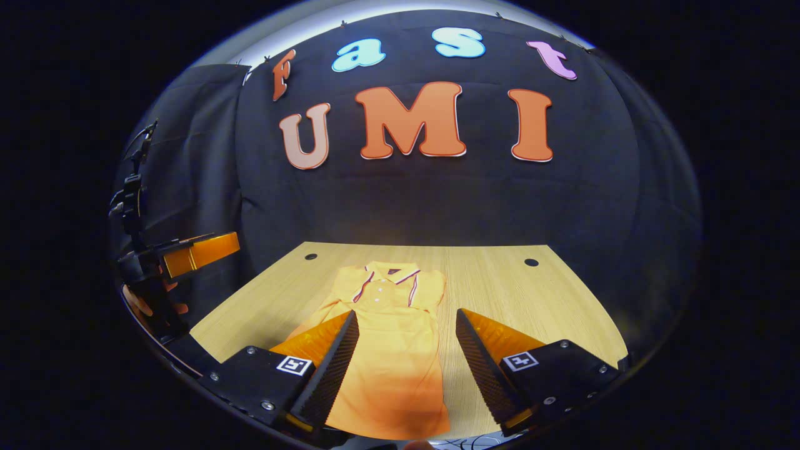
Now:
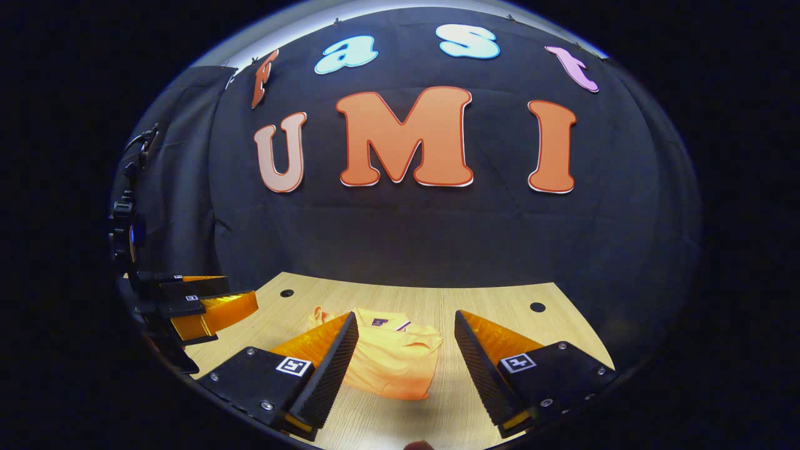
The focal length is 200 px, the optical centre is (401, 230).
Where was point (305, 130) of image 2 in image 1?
[329, 118]
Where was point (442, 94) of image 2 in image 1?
[439, 87]
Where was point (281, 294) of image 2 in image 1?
[306, 257]
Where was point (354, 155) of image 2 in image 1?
[371, 135]
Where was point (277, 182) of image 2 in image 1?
[303, 160]
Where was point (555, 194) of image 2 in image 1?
[536, 162]
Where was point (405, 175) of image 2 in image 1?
[413, 149]
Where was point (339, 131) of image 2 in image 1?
[358, 117]
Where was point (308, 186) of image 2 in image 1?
[332, 162]
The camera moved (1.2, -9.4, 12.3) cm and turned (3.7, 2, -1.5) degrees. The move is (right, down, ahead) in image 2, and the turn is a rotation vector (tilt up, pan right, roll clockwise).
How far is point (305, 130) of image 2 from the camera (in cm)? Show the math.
In image 1: (329, 118)
Lens distortion: too large to triangulate
Depth by eye: about 45.6 cm
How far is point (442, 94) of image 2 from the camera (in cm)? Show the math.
In image 1: (439, 87)
Lens distortion: too large to triangulate
Depth by eye: about 36.4 cm
